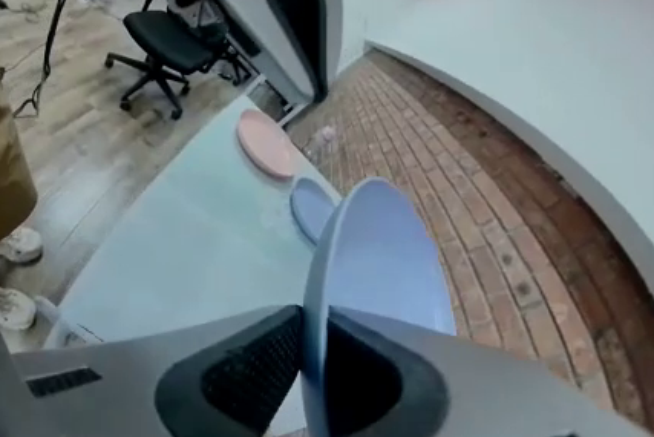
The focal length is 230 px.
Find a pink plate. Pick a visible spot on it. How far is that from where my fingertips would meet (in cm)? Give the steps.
Where the fingertips would meet: pixel (294, 303), depth ≈ 10.7 cm
Pink plate: pixel (261, 147), depth ≈ 67.7 cm
Forward = object depth - fingertip depth = 67.7 - 10.7 = 57.0 cm
Right of the fingertips ≈ -13.7 cm
Down from the fingertips ≈ -19.2 cm
Total distance = sqrt(forward^2 + right^2 + down^2) = sqrt(57.0^2 + (-13.7)^2 + (-19.2)^2) = 61.7 cm
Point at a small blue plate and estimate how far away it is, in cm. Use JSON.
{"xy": [311, 209], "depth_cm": 76.3}
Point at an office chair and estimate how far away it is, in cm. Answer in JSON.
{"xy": [173, 49], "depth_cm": 105.3}
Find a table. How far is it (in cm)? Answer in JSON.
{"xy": [183, 243], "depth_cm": 36.1}
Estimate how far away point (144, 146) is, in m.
1.181
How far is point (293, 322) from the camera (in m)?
0.099
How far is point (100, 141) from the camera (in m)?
0.952
